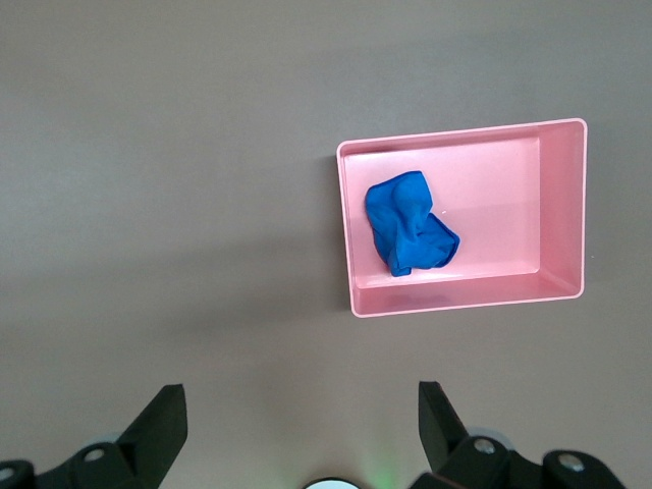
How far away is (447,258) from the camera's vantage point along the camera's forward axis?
2.010 feet

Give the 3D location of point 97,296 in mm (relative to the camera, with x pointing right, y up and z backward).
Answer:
(-386, -85, -654)

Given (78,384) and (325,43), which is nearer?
(325,43)

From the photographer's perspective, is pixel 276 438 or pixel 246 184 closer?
pixel 246 184

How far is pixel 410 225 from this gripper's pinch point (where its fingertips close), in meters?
0.420

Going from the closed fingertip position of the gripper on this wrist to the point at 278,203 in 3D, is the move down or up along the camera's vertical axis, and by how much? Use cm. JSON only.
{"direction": "up", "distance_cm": 12.7}

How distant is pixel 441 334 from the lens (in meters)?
0.650

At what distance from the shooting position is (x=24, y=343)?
26.52 inches

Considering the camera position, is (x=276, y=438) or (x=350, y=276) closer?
(x=350, y=276)

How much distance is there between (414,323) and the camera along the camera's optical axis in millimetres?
648

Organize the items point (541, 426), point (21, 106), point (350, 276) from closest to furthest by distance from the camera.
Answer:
point (350, 276)
point (21, 106)
point (541, 426)

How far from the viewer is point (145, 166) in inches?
24.06

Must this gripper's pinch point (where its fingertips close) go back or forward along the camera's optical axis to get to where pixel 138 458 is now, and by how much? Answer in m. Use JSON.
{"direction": "back", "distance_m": 0.050}

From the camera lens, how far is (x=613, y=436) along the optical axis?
0.677m

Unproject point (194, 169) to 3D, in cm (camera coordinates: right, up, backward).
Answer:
(-20.9, 11.9, -61.0)

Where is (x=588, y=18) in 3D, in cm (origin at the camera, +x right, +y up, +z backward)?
(36.9, 32.3, -55.5)

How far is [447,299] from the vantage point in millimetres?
579

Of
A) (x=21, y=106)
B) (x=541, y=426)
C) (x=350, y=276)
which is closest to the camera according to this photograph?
(x=350, y=276)

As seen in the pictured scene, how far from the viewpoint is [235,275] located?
64.1 centimetres

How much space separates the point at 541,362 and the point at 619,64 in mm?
470

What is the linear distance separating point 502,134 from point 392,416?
0.492 m

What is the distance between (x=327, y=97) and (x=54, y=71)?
41.4 centimetres

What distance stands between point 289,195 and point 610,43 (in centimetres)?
51.3

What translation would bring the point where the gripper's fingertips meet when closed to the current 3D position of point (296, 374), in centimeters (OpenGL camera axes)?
(-4.3, -15.9, -50.7)

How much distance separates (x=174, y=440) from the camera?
138 millimetres

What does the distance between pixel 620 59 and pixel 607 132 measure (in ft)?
0.334

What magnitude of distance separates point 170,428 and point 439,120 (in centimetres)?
56.1
